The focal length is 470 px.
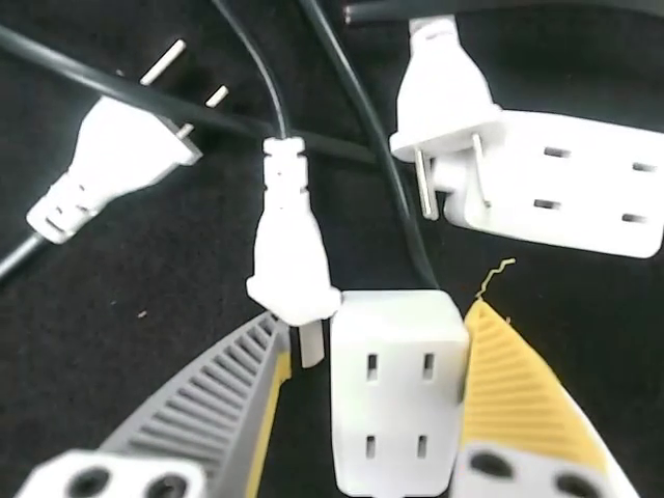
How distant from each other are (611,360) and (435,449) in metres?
0.067

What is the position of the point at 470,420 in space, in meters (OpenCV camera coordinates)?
(0.027, 0.033, 0.087)

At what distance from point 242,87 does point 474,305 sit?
7.8 centimetres

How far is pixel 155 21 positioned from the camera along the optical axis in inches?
4.27

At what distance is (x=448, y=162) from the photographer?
0.111m

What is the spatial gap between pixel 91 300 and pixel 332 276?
0.059 metres

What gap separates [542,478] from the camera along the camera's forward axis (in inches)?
2.80

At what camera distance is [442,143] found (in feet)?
0.348

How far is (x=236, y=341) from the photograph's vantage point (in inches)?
4.13

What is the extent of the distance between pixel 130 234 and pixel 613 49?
0.134 meters

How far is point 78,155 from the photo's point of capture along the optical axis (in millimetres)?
103

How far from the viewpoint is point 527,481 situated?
71mm

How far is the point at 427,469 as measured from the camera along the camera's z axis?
10.9cm

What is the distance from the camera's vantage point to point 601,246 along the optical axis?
114 mm

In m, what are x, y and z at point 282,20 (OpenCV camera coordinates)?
(-0.009, -0.053, 0.112)

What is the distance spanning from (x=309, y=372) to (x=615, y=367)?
3.53 inches

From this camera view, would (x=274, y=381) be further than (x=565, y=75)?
No

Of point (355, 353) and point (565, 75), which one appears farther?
point (565, 75)

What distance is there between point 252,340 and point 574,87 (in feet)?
0.345

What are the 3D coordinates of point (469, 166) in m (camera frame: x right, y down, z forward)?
(0.035, -0.018, 0.110)
